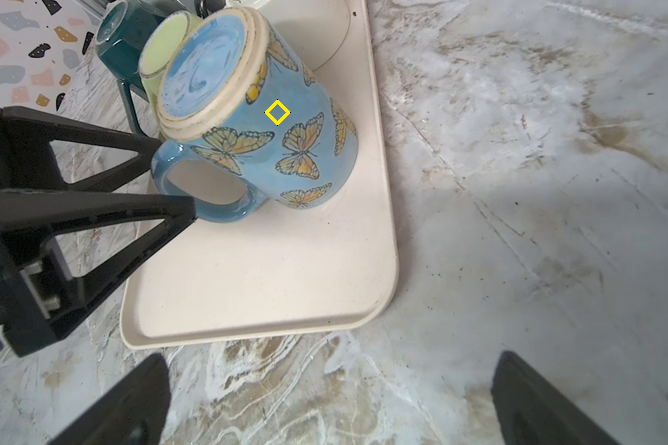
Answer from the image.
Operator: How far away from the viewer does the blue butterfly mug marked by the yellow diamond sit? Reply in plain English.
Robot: The range from the camera to the blue butterfly mug marked by the yellow diamond is 18.1 cm.
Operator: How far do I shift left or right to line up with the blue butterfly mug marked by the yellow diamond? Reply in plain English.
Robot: The off-center distance of the blue butterfly mug marked by the yellow diamond from the gripper centerline is 3.2 cm to the left.
